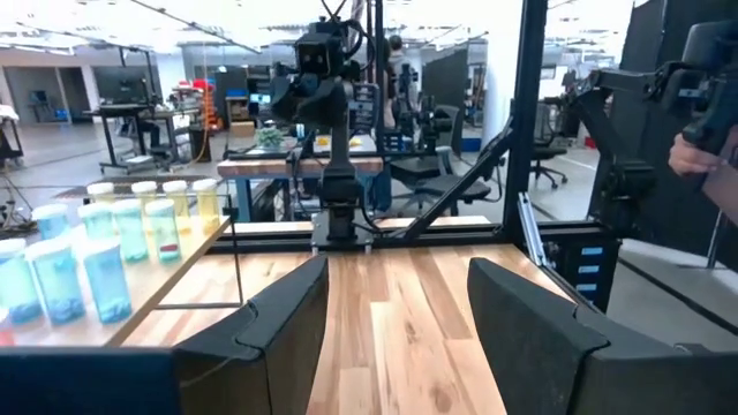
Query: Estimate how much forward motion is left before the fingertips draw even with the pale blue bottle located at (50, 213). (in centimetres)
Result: 24.0 centimetres.
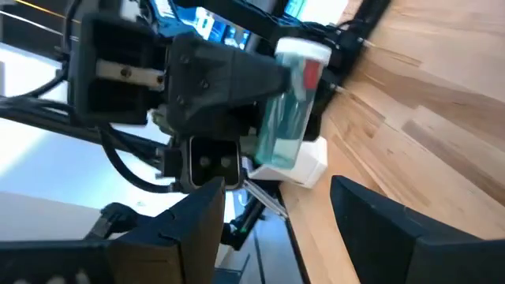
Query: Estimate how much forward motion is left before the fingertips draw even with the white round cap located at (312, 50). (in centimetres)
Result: 7.3 centimetres.
